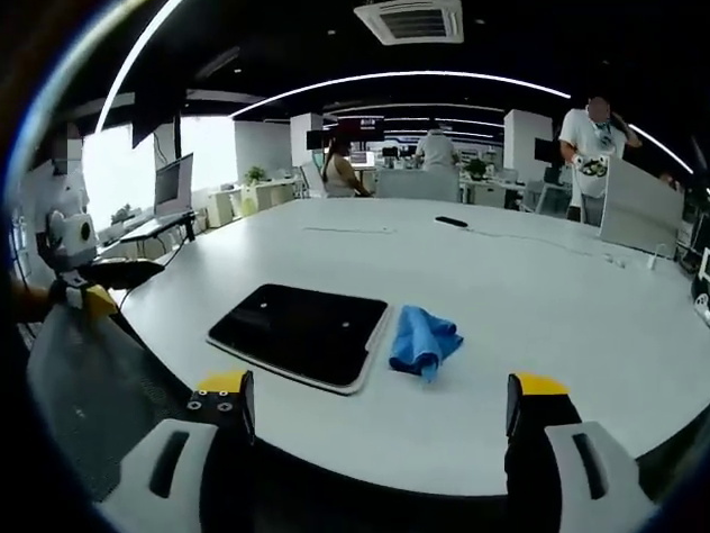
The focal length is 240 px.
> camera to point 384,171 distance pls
1.27m
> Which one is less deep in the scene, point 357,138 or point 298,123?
point 357,138
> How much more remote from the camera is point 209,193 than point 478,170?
1.27m
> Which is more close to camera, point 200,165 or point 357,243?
point 357,243
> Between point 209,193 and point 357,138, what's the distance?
3.42m
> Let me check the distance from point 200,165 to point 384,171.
4.63m
